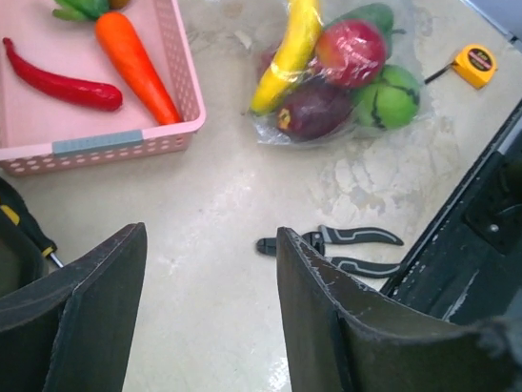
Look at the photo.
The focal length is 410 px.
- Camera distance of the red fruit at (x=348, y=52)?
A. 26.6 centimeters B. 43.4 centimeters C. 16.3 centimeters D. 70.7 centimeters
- B. 43.4 centimeters
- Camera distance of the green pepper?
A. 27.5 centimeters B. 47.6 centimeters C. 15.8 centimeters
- B. 47.6 centimeters
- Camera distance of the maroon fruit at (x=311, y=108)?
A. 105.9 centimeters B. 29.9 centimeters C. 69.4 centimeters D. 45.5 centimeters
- D. 45.5 centimeters
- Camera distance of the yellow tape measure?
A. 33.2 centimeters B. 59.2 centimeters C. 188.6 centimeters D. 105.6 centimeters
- B. 59.2 centimeters
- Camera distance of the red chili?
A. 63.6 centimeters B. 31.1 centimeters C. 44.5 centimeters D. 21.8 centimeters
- C. 44.5 centimeters
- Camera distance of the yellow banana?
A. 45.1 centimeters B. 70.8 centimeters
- A. 45.1 centimeters
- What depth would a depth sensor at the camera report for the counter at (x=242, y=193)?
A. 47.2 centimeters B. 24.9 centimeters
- A. 47.2 centimeters
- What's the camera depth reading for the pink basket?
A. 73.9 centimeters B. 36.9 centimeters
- B. 36.9 centimeters
